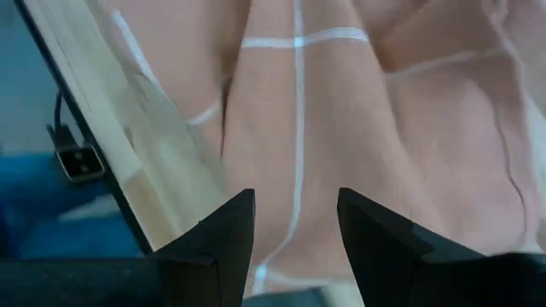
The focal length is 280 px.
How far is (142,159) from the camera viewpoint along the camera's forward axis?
13.41 inches

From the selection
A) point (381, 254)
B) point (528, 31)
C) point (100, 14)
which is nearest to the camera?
point (381, 254)

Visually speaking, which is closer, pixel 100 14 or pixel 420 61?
pixel 420 61

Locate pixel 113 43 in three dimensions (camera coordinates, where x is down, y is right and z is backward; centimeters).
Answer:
(-13.6, -19.4, -33.4)

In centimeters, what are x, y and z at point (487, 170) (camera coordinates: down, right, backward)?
(1.1, 15.9, -20.2)

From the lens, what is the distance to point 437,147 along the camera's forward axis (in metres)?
0.21

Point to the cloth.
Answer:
(298,101)

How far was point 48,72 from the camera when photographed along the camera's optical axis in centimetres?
38.6

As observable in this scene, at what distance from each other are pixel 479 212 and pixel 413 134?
0.08 m

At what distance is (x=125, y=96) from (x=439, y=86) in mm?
334

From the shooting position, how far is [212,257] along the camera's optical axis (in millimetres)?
56

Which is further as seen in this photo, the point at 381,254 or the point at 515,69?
the point at 515,69

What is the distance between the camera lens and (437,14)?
0.20m

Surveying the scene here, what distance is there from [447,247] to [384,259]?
0.61 inches

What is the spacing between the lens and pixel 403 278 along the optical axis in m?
0.06

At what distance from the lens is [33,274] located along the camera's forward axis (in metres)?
0.03

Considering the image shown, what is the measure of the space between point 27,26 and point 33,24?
0.01 meters

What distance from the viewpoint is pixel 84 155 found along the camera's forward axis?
346 mm
